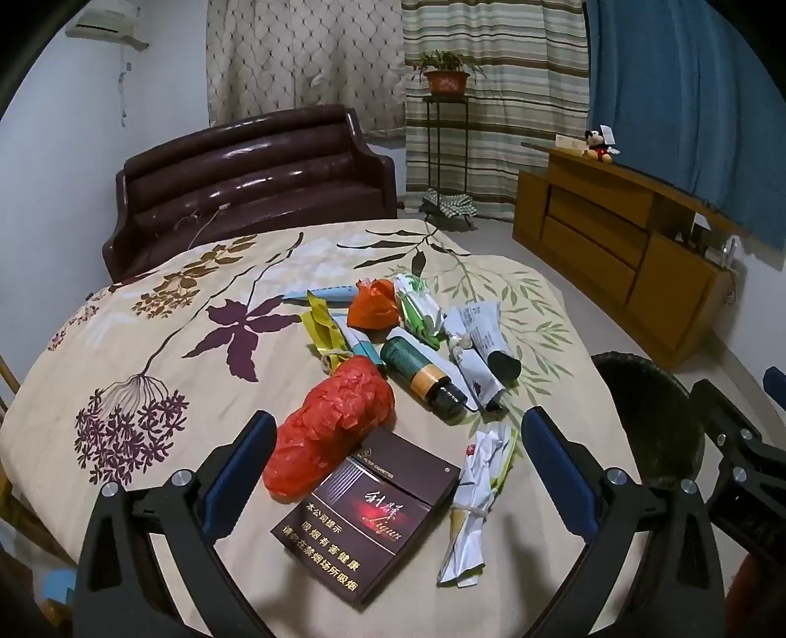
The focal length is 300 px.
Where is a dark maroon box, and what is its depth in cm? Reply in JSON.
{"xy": [364, 517], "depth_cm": 12.3}
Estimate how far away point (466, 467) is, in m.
0.150
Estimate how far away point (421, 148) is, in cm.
202.7
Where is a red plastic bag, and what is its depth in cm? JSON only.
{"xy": [339, 411], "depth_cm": 14.9}
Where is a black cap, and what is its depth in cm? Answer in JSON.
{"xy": [448, 402], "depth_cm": 18.5}
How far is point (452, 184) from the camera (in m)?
2.015
